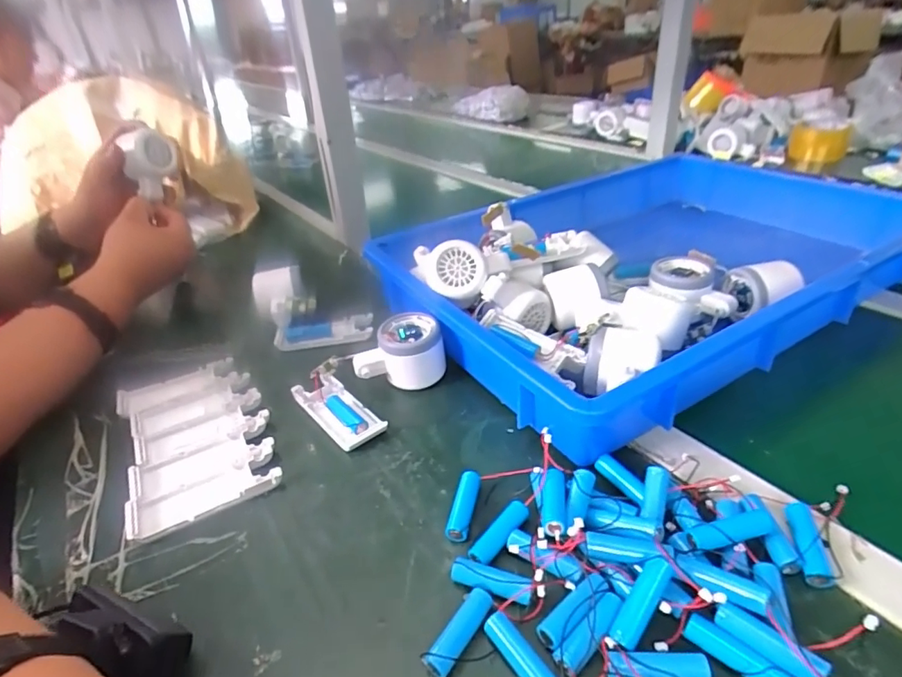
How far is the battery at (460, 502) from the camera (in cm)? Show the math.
Opposite edges: (472, 470), (453, 542)
True span ≈ 5.1 cm
Apparent span = √((472 - 453)² + (542 - 470)²) = 74 px
Focal length ≈ 520 px
Distance from the camera = focal length × true span / apparent span = 520 × 5.1 / 74 = 35.8 cm
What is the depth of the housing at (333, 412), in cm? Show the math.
Opposite edges: (294, 385), (361, 445)
True span ≈ 8.0 cm
Apparent span = √((361 - 294)² + (445 - 385)²) = 90 px
Distance from the camera = focal length × true span / apparent span = 520 × 8.0 / 90 = 46.2 cm
